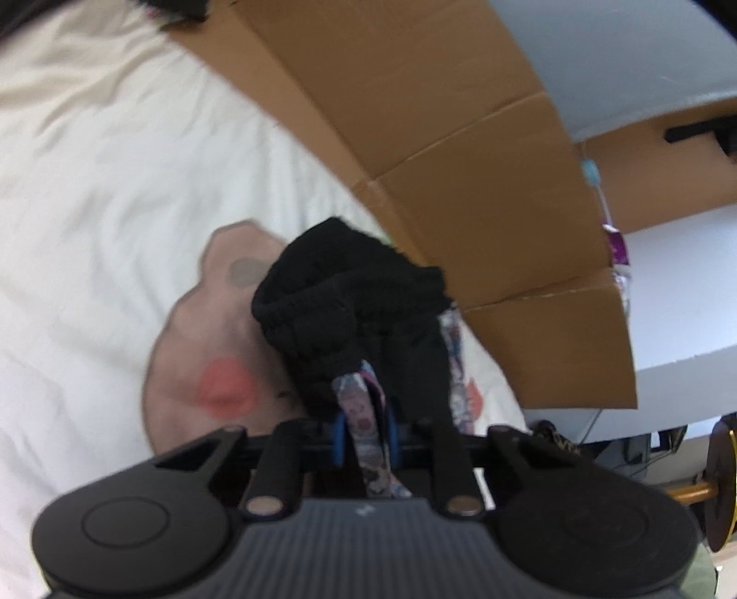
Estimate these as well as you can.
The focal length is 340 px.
[request] Depth check: is the spot at 452,147 in front of the spot at 135,238 from the camera's point of view?
[reply] No
[request] Between the spot at 488,56 and the spot at 179,97, which is nearer the lens?
[reply] spot at 179,97
[request] Compute the depth of the spot at 254,530 in camera coordinates. Give it in inches.
[reply] 2.0
